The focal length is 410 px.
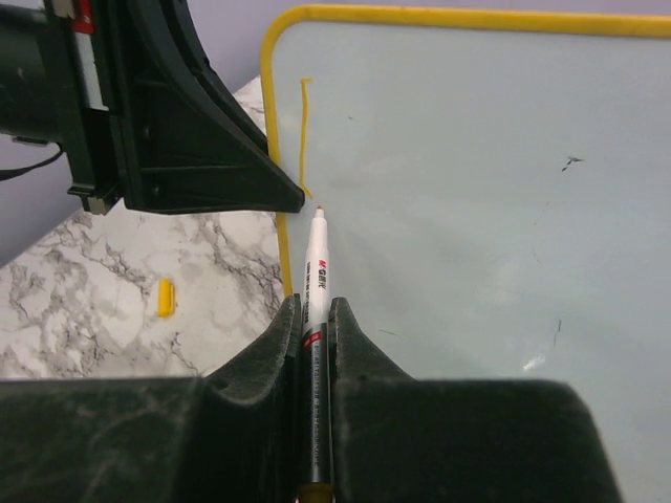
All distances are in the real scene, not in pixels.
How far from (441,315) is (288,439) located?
163 mm

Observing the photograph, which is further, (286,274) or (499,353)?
(286,274)

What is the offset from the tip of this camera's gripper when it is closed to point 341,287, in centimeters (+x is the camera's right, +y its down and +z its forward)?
(0.7, 0.0, 9.9)

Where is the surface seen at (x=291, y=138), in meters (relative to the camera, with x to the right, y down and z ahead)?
(-0.024, -0.058, 0.206)

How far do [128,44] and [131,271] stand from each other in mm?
342

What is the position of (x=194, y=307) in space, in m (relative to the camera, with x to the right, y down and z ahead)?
(-0.147, 0.054, 0.417)

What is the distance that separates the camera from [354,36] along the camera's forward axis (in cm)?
16.9

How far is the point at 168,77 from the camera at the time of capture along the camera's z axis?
6.63 inches

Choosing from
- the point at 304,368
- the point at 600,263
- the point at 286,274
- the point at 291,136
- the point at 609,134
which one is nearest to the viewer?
the point at 304,368

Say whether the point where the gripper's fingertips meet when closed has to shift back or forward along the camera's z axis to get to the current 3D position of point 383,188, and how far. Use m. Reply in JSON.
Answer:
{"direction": "forward", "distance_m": 0.052}

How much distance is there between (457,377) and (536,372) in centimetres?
4.6

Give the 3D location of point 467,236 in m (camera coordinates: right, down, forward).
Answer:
(0.061, -0.009, 0.196)

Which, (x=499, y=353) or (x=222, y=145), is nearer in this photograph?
(x=222, y=145)

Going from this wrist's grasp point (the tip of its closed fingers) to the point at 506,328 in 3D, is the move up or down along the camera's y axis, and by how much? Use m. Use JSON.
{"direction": "down", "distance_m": 0.020}

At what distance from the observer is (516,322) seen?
211mm

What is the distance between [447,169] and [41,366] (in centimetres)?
44.0

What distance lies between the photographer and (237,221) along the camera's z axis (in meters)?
0.468

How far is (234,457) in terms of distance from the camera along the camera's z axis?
0.050m

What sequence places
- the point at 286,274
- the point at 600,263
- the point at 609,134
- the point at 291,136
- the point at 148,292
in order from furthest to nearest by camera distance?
the point at 148,292
the point at 286,274
the point at 291,136
the point at 600,263
the point at 609,134

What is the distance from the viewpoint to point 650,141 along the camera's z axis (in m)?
0.145

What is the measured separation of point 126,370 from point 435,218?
34.2 cm

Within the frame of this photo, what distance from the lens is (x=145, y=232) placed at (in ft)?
1.581

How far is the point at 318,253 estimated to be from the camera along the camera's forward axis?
0.167 m

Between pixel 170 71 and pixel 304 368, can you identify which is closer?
pixel 304 368

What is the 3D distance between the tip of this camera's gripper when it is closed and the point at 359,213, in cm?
7.9

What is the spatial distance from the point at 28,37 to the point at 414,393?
211mm

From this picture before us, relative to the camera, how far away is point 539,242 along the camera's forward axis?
0.600 feet
